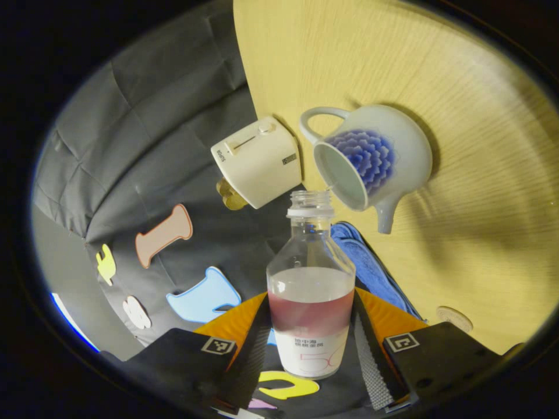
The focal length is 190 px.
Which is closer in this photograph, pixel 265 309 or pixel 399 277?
pixel 265 309

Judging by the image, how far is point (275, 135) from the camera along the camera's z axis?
34.3 cm

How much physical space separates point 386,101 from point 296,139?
0.857 ft

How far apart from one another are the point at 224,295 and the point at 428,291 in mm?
541

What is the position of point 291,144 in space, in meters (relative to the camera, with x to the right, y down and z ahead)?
(0.021, -0.150, 0.355)

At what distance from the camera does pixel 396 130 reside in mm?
92

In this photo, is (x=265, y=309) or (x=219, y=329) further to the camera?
(x=265, y=309)

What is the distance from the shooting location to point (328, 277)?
105 millimetres

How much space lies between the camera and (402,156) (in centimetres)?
9.8

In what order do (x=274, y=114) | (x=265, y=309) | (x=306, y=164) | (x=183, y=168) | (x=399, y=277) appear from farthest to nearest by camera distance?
(x=183, y=168), (x=306, y=164), (x=274, y=114), (x=399, y=277), (x=265, y=309)

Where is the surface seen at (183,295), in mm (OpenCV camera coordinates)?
(-345, 329, 515)

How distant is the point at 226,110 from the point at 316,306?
2.388 feet

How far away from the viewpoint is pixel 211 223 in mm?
589

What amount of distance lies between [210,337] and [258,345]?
3.1 cm

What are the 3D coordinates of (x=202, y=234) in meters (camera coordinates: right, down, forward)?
(-0.259, 0.093, 0.579)

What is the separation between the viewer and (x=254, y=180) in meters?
0.40

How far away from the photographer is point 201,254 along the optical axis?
555mm

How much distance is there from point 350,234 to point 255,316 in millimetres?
331

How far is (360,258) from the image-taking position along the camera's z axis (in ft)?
1.33

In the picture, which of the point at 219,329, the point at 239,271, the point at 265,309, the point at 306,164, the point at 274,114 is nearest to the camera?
the point at 219,329

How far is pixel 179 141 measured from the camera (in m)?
0.60

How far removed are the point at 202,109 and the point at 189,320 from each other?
0.86 m

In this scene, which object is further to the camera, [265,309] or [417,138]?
[265,309]
